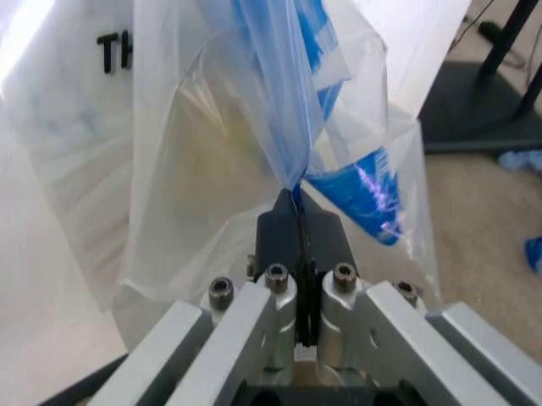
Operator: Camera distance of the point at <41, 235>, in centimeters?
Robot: 29.2 centimeters
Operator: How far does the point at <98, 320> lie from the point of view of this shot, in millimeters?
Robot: 421 millimeters
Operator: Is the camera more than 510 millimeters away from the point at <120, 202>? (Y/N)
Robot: N
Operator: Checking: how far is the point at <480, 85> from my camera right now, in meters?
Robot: 1.159 meters
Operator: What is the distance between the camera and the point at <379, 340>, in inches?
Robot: 2.8 inches
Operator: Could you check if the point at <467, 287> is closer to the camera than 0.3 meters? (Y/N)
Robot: N
